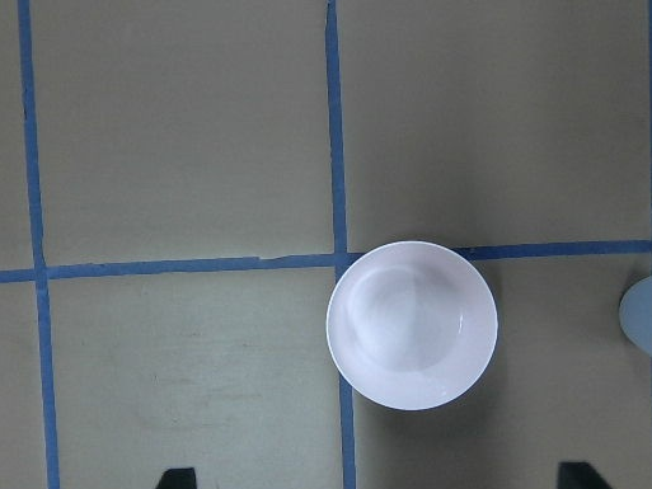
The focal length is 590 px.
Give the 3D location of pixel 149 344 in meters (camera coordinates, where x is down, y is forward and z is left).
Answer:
(0.080, 0.465, 0.140)

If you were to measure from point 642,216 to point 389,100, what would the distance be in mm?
209

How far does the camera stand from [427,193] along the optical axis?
0.450 metres

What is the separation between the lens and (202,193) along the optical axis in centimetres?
46.0

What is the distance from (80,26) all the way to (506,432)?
45.7 cm

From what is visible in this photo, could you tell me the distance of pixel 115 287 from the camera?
1.527 ft

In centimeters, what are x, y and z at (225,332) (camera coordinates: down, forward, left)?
(6.9, 46.1, 7.9)

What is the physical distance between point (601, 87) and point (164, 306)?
373 mm

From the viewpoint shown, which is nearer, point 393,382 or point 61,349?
point 393,382

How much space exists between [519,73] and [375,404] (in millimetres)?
275

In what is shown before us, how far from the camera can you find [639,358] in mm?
442

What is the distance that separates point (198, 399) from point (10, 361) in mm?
156

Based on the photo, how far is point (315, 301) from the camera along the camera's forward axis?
0.456 m

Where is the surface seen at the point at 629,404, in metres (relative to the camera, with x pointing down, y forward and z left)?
(0.122, 0.443, -0.232)

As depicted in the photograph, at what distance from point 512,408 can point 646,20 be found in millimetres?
307

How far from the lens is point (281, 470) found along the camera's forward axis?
0.460 metres

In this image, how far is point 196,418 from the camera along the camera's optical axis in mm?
463

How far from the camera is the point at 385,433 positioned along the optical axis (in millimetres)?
454

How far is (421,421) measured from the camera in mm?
453
